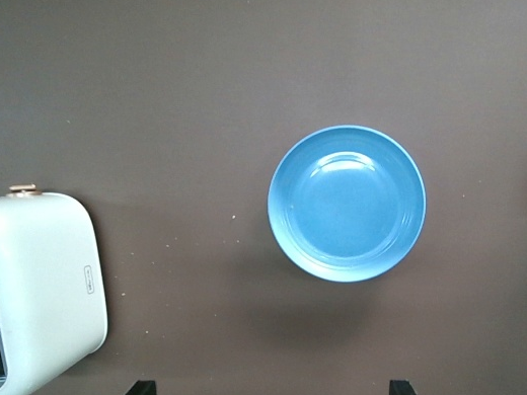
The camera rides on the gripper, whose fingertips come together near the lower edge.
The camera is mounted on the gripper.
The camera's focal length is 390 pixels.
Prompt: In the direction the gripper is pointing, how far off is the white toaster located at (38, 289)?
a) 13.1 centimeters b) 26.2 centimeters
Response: b)

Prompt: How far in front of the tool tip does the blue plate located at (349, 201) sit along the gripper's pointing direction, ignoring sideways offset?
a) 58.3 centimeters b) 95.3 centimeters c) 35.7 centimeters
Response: c)

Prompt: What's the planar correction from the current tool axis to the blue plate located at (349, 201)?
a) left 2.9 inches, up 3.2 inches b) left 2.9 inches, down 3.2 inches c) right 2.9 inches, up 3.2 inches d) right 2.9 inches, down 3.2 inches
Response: c)

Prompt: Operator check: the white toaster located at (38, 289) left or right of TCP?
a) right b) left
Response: b)

